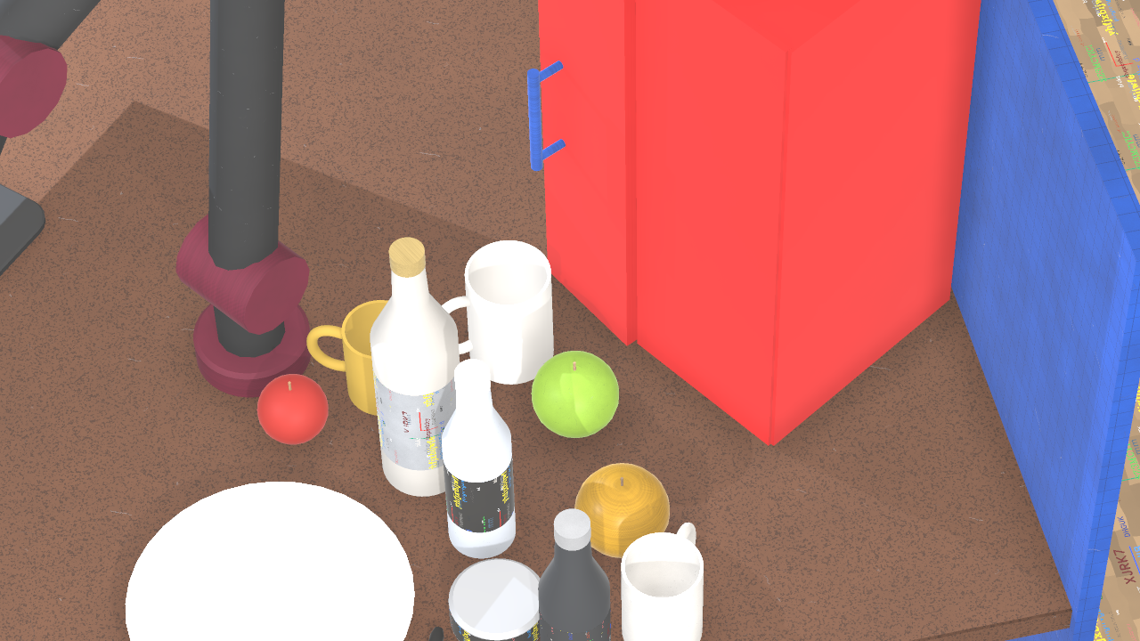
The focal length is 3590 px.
distance camera to the bottle at (477, 467) = 3.1 meters
the can at (495, 602) camera depth = 3.1 meters
the mug at (663, 588) distance to camera = 3.1 meters
lens-to-spot at (714, 68) distance = 2.9 meters
Euclidean the bottle at (477, 467)–the spot at (628, 611) = 0.2 meters
camera range to the spot at (308, 610) = 3.1 meters
